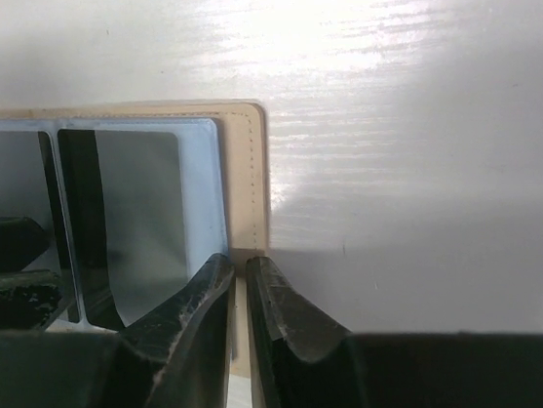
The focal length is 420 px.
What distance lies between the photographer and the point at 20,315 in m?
0.13

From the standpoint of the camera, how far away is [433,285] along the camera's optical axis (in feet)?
0.44

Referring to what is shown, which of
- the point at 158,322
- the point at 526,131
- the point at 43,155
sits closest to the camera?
the point at 158,322

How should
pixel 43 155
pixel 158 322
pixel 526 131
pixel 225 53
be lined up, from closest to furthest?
pixel 158 322
pixel 526 131
pixel 225 53
pixel 43 155

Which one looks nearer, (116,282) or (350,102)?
(350,102)

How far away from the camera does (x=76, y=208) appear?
16.7cm

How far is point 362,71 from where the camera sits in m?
0.12

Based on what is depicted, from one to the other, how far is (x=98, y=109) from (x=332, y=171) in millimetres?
92

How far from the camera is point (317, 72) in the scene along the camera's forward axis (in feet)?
0.42

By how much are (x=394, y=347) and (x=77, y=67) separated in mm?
161

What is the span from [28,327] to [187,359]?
9.9cm

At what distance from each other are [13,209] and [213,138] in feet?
0.35

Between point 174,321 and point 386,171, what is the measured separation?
0.08 m

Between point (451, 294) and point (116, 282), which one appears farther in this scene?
point (116, 282)

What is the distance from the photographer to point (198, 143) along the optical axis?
14.1 cm

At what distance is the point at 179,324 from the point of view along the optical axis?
8.1 centimetres

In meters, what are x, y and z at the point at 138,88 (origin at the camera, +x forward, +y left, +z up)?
(0.149, 0.048, 0.041)

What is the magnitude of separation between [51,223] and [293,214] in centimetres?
10.7

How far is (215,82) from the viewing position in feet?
0.46

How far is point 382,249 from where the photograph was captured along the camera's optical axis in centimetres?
13.5

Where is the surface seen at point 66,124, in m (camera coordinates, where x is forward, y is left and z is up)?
(0.160, 0.080, 0.031)

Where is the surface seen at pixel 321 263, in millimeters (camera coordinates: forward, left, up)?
(144, -17, -20)

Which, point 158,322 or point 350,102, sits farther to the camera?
point 350,102
